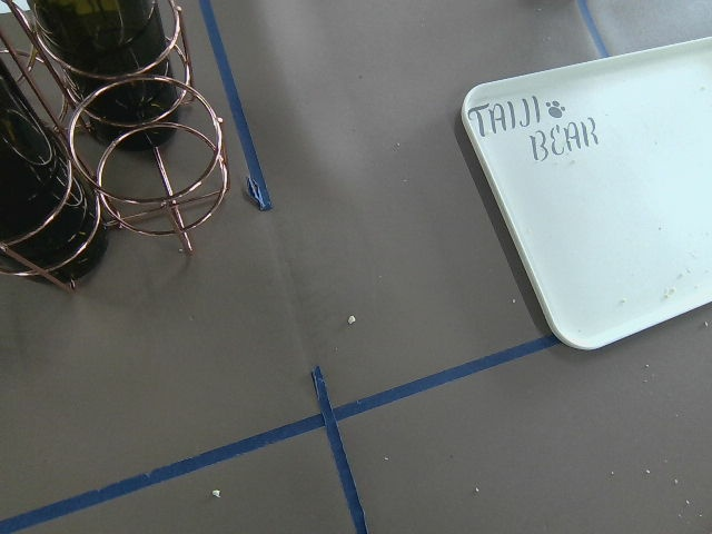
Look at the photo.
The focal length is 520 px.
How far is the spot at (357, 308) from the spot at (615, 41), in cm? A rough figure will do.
42

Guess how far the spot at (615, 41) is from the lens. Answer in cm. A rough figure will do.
57

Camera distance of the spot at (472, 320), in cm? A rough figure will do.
45

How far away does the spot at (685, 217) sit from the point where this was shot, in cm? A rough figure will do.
52

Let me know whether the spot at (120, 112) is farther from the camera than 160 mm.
Yes

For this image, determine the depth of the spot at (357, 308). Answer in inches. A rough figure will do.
17

